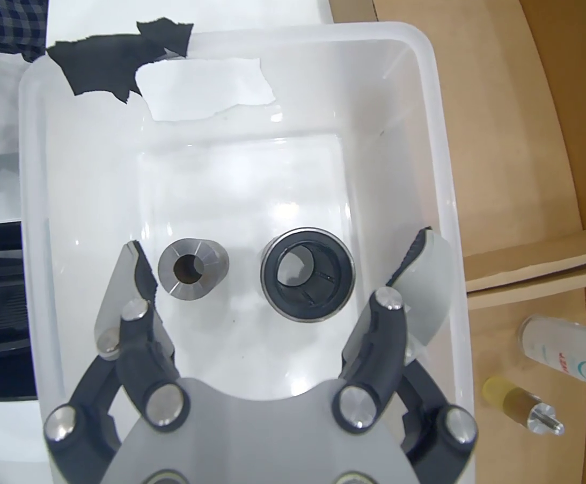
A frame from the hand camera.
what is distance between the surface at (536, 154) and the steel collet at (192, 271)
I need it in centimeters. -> 31.0
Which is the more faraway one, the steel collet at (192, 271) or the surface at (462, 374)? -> steel collet at (192, 271)
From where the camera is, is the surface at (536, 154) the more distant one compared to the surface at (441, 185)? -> yep
